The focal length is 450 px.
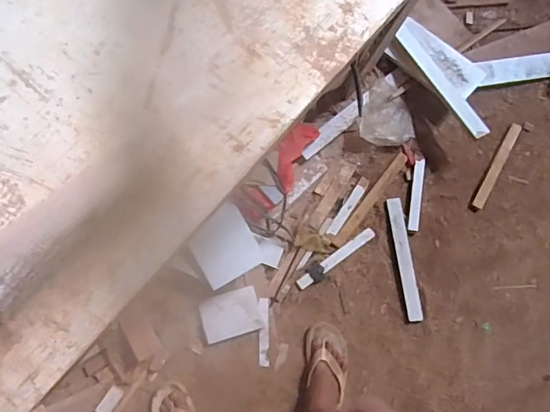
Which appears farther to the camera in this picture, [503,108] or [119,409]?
[503,108]

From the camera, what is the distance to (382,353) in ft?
4.209

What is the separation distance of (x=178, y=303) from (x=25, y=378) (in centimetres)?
77.5

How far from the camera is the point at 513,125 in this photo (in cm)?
137.8

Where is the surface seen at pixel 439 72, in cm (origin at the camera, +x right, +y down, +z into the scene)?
(48.7, -39.7, 133.8)

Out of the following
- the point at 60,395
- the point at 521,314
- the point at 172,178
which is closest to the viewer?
the point at 172,178

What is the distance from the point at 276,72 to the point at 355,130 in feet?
2.731

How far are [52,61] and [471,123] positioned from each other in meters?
1.090

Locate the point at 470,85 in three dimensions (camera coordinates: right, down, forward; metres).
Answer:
(0.575, -0.356, 1.328)

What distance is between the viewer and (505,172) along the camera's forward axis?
4.501ft

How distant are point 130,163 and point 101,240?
0.104 meters

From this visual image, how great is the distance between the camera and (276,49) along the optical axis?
1.965 ft

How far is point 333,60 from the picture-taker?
0.593 meters

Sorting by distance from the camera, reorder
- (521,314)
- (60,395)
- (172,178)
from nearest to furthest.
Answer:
1. (172,178)
2. (60,395)
3. (521,314)

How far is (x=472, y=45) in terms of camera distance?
1463 mm

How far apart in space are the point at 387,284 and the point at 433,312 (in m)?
0.144

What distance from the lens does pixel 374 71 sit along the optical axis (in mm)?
1374

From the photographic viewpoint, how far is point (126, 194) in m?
0.559

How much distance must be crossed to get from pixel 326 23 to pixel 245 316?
35.57 inches

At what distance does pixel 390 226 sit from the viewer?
135.6cm

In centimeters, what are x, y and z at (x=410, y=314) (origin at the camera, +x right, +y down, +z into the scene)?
(38.1, 30.6, 129.7)

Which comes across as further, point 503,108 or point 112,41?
point 503,108
